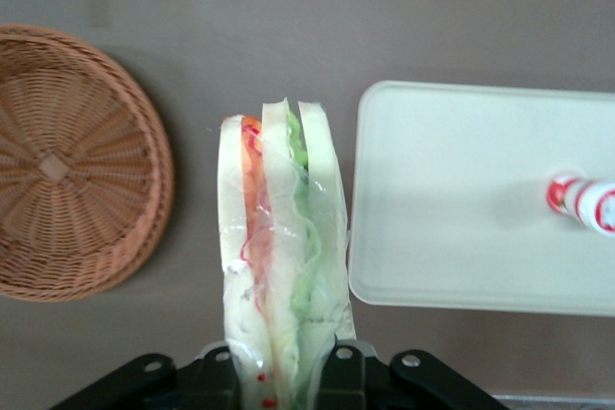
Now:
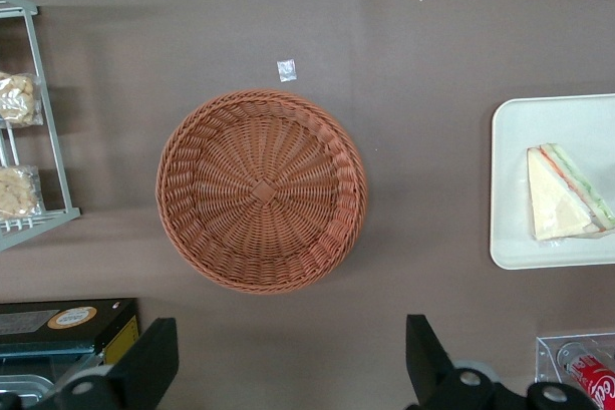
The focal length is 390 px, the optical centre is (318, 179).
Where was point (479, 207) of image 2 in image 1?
hidden
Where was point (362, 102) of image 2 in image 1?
[195, 65]
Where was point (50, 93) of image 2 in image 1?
out of view
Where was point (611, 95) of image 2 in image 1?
[517, 92]
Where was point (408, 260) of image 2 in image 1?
hidden
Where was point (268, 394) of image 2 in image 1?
out of view
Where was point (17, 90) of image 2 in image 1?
out of view
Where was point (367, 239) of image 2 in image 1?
[194, 243]
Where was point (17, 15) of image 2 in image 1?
out of view
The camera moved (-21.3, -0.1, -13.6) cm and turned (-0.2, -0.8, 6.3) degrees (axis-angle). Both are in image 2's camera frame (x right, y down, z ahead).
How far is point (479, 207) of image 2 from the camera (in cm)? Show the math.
Match in image 1: hidden, so can't triangulate
Depth by eye ≈ 60.3 cm
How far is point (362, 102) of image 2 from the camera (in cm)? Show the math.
Match in image 1: (195, 65)
Lens distortion: small
With the camera's turn undone = (195, 65) rotated by (0.2, 0.8, -6.3) degrees = (189, 78)
Parallax in x = 189 − 362 = -173 px
Pixels from centre = 189 − 318 = -129 px
Depth = (focal length × move right − pixels from centre × move ahead) / parallax = (390 × (-21.3) − (-129) × (-13.6)) / (-173) = (-8307 − 1754.4) / (-173) = -10061.4 / (-173) = 58.2 cm
